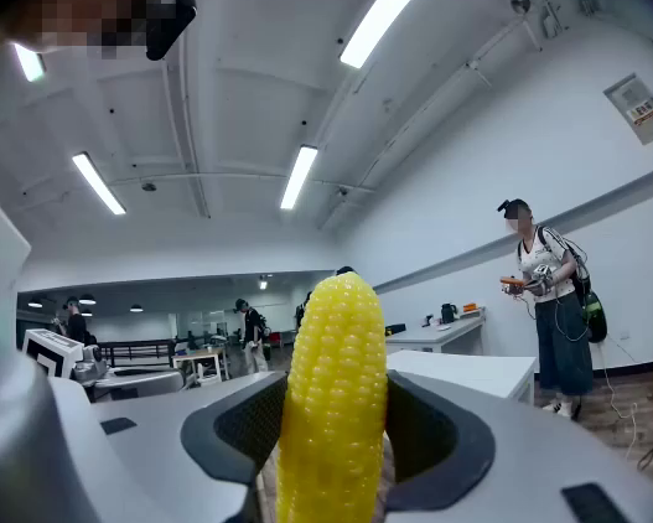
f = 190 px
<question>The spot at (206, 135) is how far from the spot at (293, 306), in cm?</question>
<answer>The Euclidean distance from the spot at (293, 306) to the spot at (206, 135) measures 545 cm.</answer>
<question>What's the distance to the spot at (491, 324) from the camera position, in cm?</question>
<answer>From the viewpoint of this photo, the spot at (491, 324) is 155 cm away.</answer>
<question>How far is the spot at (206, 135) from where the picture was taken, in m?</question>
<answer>The range from the camera to the spot at (206, 135) is 1.95 m.</answer>
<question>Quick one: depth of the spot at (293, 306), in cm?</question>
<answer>The camera is separated from the spot at (293, 306) by 636 cm.</answer>
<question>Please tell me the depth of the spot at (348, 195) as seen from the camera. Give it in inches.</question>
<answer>In camera coordinates, the spot at (348, 195) has a depth of 131 in.</answer>
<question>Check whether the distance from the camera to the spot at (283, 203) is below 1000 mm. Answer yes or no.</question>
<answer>No.</answer>
